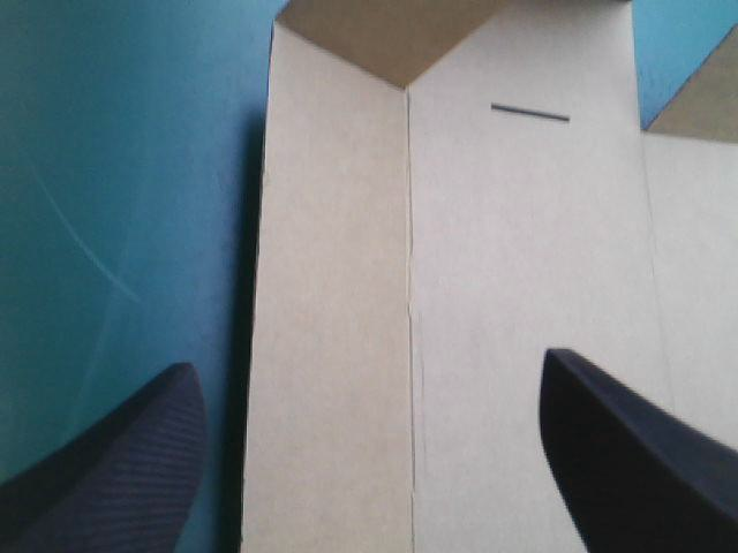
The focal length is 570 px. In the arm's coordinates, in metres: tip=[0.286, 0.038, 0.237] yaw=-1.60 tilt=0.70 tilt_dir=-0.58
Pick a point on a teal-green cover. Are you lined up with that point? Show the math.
Teal-green cover: pixel (117, 173)
Where the gripper would land, going straight down: (226, 388)
Gap right in the image ≈ -0.054 m
Gap up in the image ≈ 0.104 m
Image right, in the arm's axes = (cos(yaw), sin(yaw)) = (cos(-1.60), sin(-1.60)) = (-0.029, -1.000)
Image up, in the arm's axes = (-sin(yaw), cos(yaw)) = (1.000, -0.029)
Move = gap right · image right + gap up · image up = -0.054 · (-0.029, -1.000) + 0.104 · (1.000, -0.029) = (0.106, 0.051) m
Goal = tip + move = (0.286, 0.038) + (0.106, 0.051) = (0.392, 0.089) m
Distance to move = √(0.106² + 0.051²) = 0.118 m
Lined up (within 0.02 m)? 0.118 ≥ 0.02, so no
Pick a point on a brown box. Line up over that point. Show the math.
Brown box: pixel (484, 289)
Where the gripper would land, going straight down: (226, 388)
Gap right in the image ≈ 0.148 m
Gap up in the image ≈ 0.051 m
Image right, in the arm's axes = (cos(yaw), sin(yaw)) = (cos(-1.60), sin(-1.60)) = (-0.029, -1.000)
Image up, in the arm's axes = (-sin(yaw), cos(yaw)) = (1.000, -0.029)
Move = gap right · image right + gap up · image up = 0.148 · (-0.029, -1.000) + 0.051 · (1.000, -0.029) = (0.047, -0.149) m
Goal = tip + move = (0.286, 0.038) + (0.047, -0.149) = (0.333, -0.111) m
Distance to move = √(0.047² + (-0.149)²) = 0.156 m
Lined up before the move (within 0.02 m)? 0.156 ≥ 0.02, so no
